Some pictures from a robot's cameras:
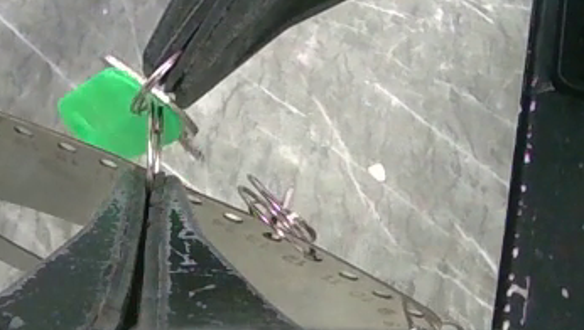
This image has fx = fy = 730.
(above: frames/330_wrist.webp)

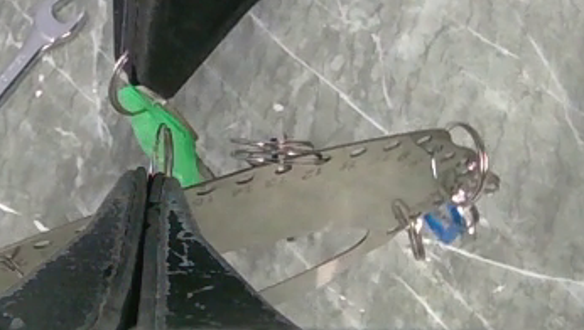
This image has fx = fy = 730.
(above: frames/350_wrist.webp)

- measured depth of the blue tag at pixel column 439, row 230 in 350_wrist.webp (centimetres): 36.4
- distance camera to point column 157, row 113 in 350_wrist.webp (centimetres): 16.3
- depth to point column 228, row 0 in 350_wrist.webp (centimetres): 15.4
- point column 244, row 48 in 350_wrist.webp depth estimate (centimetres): 41.8
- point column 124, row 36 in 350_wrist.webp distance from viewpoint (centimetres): 15.1
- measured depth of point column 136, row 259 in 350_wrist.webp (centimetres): 9.8
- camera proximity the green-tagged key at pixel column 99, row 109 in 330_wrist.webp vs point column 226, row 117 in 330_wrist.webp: green-tagged key at pixel column 99, row 109 in 330_wrist.webp
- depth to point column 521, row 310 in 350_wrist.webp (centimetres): 35.4
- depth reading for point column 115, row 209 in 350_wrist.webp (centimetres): 11.8
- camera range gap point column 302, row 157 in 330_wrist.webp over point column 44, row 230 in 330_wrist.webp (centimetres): 5.6
